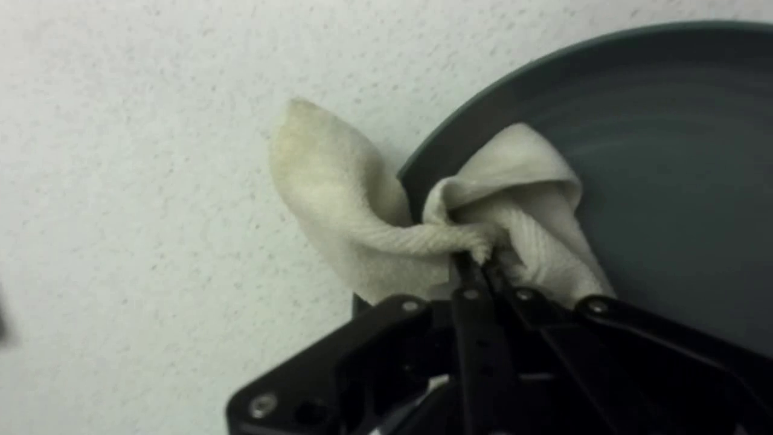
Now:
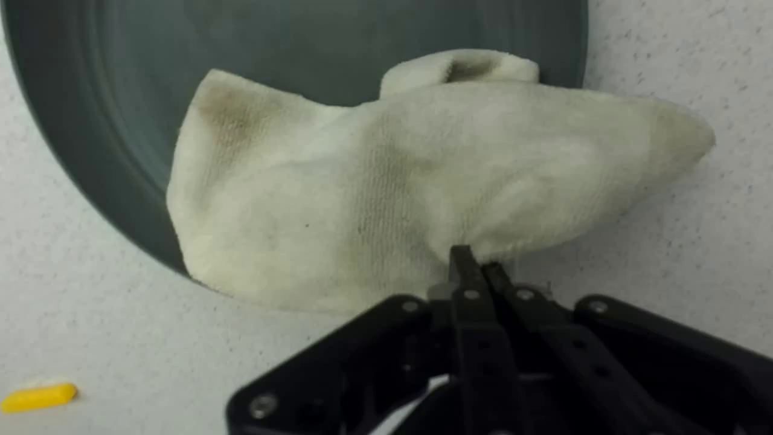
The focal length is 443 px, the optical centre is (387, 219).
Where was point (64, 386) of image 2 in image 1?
out of view
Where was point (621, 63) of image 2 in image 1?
out of view
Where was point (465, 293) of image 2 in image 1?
on the gripper
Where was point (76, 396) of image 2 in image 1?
out of view
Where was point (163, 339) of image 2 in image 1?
out of view
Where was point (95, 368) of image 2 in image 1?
out of view
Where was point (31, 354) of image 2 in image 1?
out of view
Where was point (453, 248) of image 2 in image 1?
moved
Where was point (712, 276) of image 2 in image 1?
out of view
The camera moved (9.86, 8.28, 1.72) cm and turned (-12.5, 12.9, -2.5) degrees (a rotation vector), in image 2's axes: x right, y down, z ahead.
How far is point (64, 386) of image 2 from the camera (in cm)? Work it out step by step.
In image 1: out of view, so can't triangulate
Estimated depth: about 32.8 cm
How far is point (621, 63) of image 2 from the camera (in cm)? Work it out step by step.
In image 1: out of view, so can't triangulate
Estimated depth: about 21.8 cm
